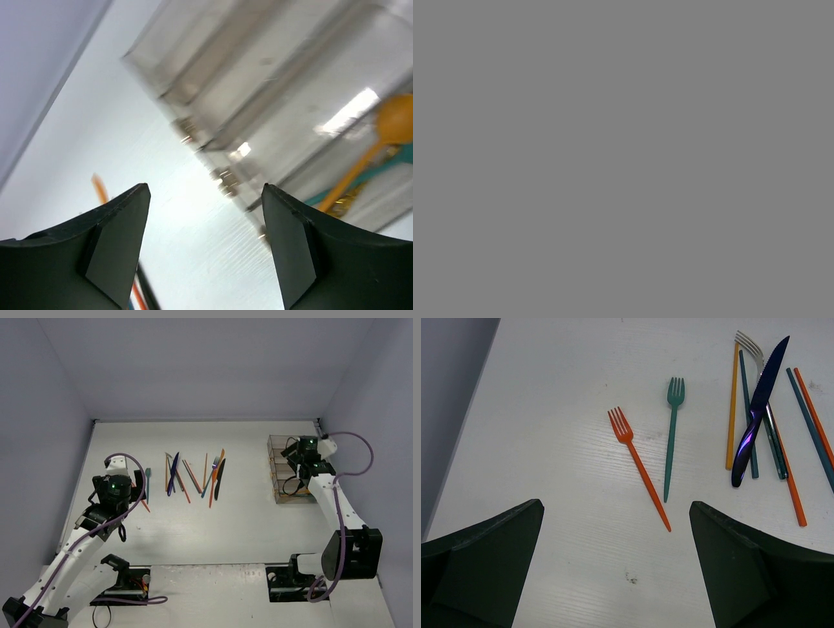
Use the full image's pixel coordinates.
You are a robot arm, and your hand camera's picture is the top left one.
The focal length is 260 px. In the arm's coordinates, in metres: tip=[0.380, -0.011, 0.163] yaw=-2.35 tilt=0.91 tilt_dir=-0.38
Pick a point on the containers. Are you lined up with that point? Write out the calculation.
Containers: at (278, 77)
Going straight down, the gripper lands at: (270, 167)
Error right in the picture ≈ 0.010 m
Error up in the picture ≈ 0.102 m
Picture right, in the arm's axes = (cos(yaw), sin(yaw)) = (cos(-2.35), sin(-2.35)) = (-0.703, -0.711)
Picture up, in the arm's axes = (-sin(yaw), cos(yaw)) = (0.711, -0.703)
Move = error right × picture right + error up × picture up = 0.010 × (-0.703, -0.711) + 0.102 × (0.711, -0.703) = (0.065, -0.079) m
Goal = tip + move = (0.380, -0.011) + (0.065, -0.079) = (0.445, -0.090) m
Length of the move = √(0.065² + (-0.079)²) = 0.102 m
Lined up (within 0.02 m)? 0.102 ≥ 0.02, so no
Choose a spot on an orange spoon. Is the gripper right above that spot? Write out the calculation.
Orange spoon: at (380, 135)
Going straight down, the gripper lands at: (270, 167)
Error right in the picture ≈ 0.107 m
Error up in the picture ≈ 0.034 m
Picture right, in the arm's axes = (cos(yaw), sin(yaw)) = (cos(-2.35), sin(-2.35)) = (-0.703, -0.711)
Picture up, in the arm's axes = (-sin(yaw), cos(yaw)) = (0.711, -0.703)
Move = error right × picture right + error up × picture up = 0.107 × (-0.703, -0.711) + 0.034 × (0.711, -0.703) = (-0.051, -0.100) m
Goal = tip + move = (0.380, -0.011) + (-0.051, -0.100) = (0.329, -0.111) m
Length of the move = √((-0.051)² + (-0.100)²) = 0.112 m
Lined up (within 0.02 m)? 0.112 ≥ 0.02, so no
